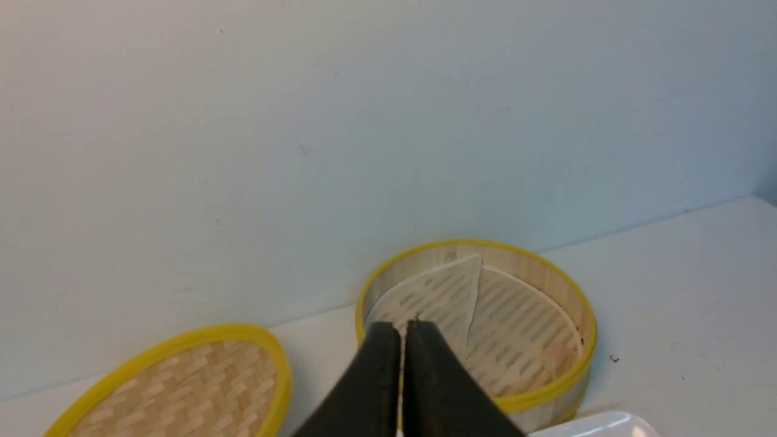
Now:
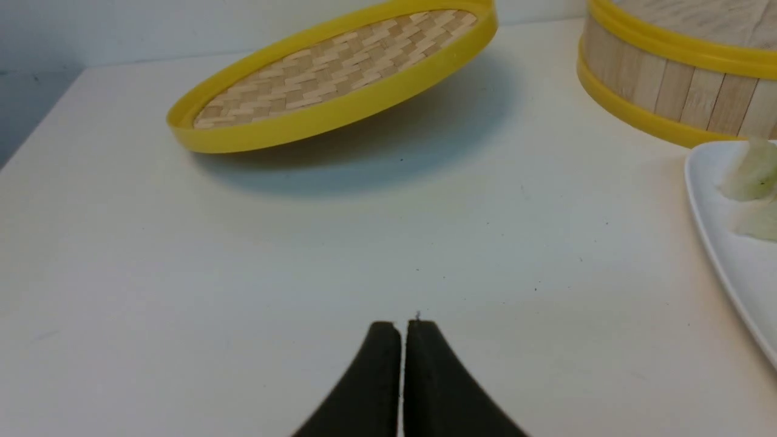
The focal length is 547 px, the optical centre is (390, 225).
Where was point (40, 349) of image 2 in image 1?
out of view
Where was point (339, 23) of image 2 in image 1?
[161, 350]
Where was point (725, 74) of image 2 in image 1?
hidden
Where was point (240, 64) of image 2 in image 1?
[71, 411]
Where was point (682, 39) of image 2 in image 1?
hidden
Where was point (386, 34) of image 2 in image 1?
[204, 362]
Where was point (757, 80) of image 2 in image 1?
hidden
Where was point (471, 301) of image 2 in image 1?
out of view
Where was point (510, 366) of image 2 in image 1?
out of view
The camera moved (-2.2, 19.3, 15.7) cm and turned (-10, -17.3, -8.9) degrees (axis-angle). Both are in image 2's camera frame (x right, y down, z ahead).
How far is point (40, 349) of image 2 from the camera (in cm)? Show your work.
Match in image 1: out of view, so can't triangulate
Estimated depth ≈ 30.0 cm
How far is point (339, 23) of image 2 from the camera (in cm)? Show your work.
Match in image 1: (161, 350)
Lens distortion: small
Without the rotation = (161, 350) rotated by (10, 17.3, 8.9) degrees = (333, 225)
Shift in y = 225 - 23 = 202 px
Pixels from centre = 225 - 225 = 0 px
Depth = (focal length × move down - pixels from centre × move ahead) / shift = (547 × 19.3 - 0 × 15.7) / 202 = (10557.1 - 0) / 202 = 10557.1 / 202 = 52.3 cm
